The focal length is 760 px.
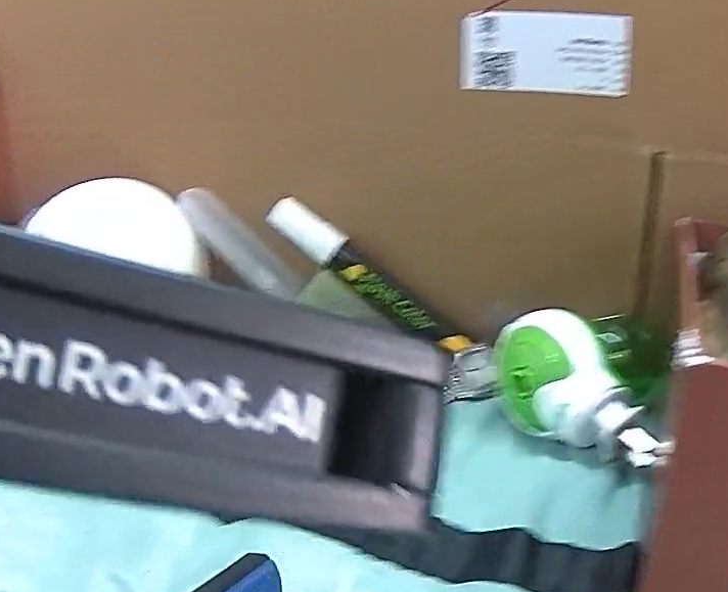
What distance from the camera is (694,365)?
0.194m

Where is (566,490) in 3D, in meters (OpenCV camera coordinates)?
(0.087, 0.084, 0.315)

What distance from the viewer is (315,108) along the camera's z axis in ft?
1.372

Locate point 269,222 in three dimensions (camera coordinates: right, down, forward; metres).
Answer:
(-0.057, -0.044, 0.451)

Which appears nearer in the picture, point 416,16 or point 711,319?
point 711,319

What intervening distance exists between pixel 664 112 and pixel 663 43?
3.6 centimetres

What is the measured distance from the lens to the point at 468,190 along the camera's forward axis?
0.405 metres

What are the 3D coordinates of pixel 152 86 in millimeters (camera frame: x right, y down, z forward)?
(-134, -130, 449)

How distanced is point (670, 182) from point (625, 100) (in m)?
0.049

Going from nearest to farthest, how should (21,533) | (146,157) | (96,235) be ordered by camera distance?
(21,533), (96,235), (146,157)

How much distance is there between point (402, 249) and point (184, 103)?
6.36 inches

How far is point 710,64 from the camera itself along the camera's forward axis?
34.0 cm

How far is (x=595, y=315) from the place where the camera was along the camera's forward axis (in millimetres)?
404

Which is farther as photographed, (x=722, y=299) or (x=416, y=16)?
(x=416, y=16)

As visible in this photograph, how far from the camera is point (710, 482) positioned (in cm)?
20.2

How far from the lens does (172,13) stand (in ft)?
1.408

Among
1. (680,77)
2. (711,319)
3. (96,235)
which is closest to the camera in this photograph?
(711,319)

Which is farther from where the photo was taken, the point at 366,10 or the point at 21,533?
the point at 366,10

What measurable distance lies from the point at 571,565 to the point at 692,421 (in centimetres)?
9.6

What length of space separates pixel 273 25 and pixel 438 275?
172 mm

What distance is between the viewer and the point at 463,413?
15.06 inches

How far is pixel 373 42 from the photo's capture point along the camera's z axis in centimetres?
39.4
